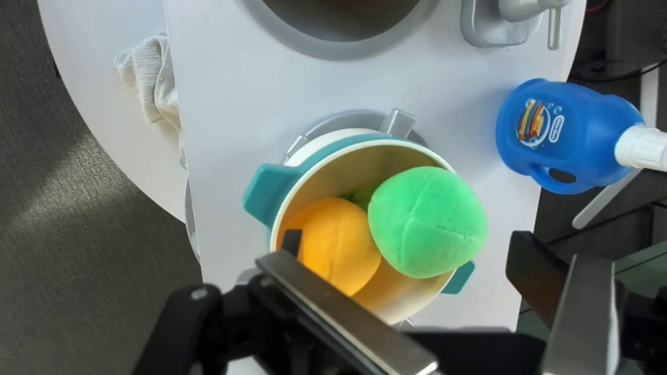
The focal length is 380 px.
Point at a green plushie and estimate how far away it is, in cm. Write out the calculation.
Location: (427, 224)
Opposite edges: (405, 170), (449, 271)
Span in pixels = sqrt((449 - 405)^2 + (271 - 170)^2) = 110 px
Actual span: about 5.8 cm
Depth = focal length * actual span / span in pixels = 380 * 5.8 / 110 = 20.0 cm
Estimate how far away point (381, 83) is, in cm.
28.3
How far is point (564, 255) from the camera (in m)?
2.064
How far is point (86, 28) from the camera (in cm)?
59.7
